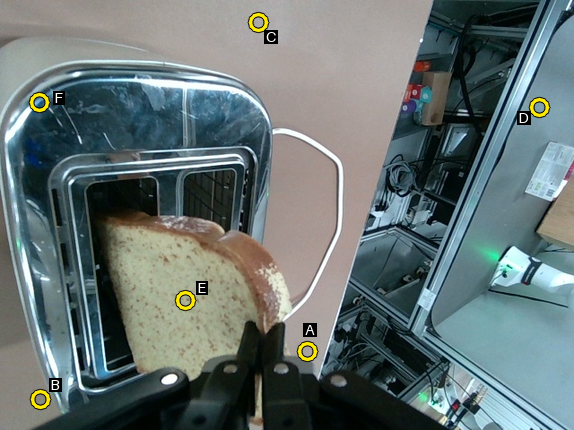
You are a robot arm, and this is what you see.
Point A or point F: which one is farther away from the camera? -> point A
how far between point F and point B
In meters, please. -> 0.421 meters
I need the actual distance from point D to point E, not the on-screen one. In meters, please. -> 1.321 meters
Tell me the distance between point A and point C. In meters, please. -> 0.668 meters
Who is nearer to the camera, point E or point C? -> point E
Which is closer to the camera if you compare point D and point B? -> point B
